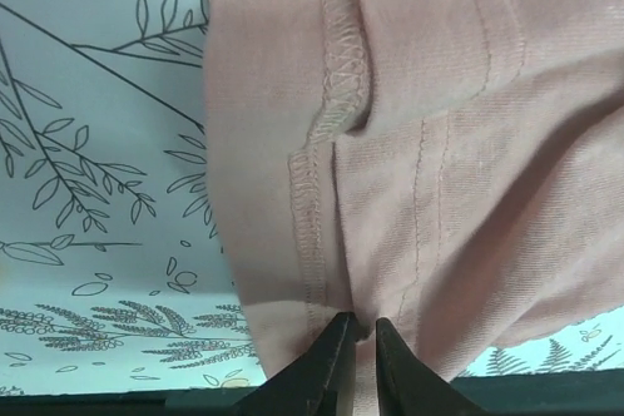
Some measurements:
Laterally, the pink cloth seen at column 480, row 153 lies away from the gripper tips by 2.9cm to the right.
Along the tool axis, the pink cloth sits beyond the tool tip by 1.5cm.
